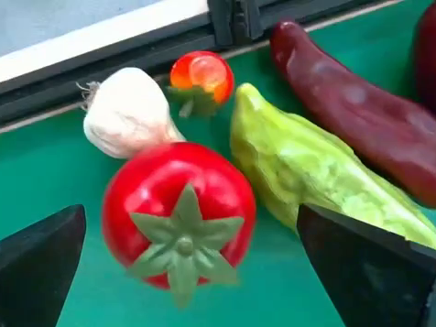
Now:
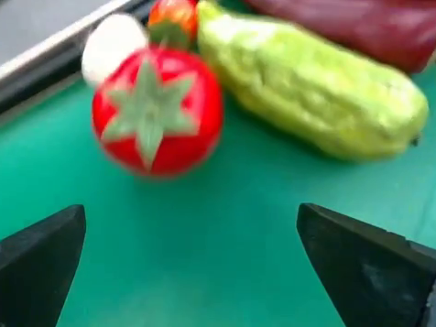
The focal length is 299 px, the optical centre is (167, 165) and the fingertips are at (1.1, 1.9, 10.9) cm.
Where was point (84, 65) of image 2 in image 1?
[89, 123]
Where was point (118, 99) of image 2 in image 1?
[147, 223]
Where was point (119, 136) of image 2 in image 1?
[147, 268]
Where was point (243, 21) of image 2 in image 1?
[285, 118]
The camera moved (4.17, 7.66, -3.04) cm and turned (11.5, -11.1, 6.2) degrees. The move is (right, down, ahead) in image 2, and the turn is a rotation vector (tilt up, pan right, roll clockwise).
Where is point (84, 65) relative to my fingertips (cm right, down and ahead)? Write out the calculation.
Match in image 1: (89, 123)
Lens distortion: small
Without the rotation = (89, 123) rotated by (-11.5, 11.1, -6.2) degrees = (148, 189)
Parallax in y = 189 - 65 = 124 px
Pixels from centre = 189 - 165 = 24 px
Depth = (focal length * move down - pixels from centre * move ahead) / parallax = (299 * 7.66 - 24 * (-3.04)) / 124 = (2290.34 - (-72.96)) / 124 = 2363.3 / 124 = 19.1 cm
Right of the camera = (x - centre x) * depth / focal length = (84 - 167) * 19.1 / 299 = -5.3 cm
Down from the camera = (y - centre y) * depth / focal length = (65 - 165) * 19.1 / 299 = -6.4 cm
From the fingertips = (right, down, depth) - fingertips = (-5.3, -6.4, 19.1) - (1.1, 1.9, 10.9) = (-6.4, -8.3, 8.2) cm
Between the fingers? no
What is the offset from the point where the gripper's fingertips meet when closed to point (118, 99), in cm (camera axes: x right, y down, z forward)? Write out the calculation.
Match in image 1: (147, 223)
Lens distortion: small
Without the rotation = (147, 223) rotated by (-11.5, 11.1, -6.2) degrees = (216, 288)
Parallax in y = 288 - 99 = 189 px
Pixels from centre = 288 - 165 = 123 px
Depth = (focal length * move down - pixels from centre * move ahead) / parallax = (299 * 7.66 - 123 * (-3.04)) / 189 = (2290.34 - (-373.92)) / 189 = 2664.26 / 189 = 14.1 cm
Right of the camera = (x - centre x) * depth / focal length = (118 - 167) * 14.1 / 299 = -2.3 cm
Down from the camera = (y - centre y) * depth / focal length = (99 - 165) * 14.1 / 299 = -3.1 cm
From the fingertips = (right, down, depth) - fingertips = (-2.3, -3.1, 14.1) - (1.1, 1.9, 10.9) = (-3.4, -5.0, 3.2) cm
Between the fingers? no
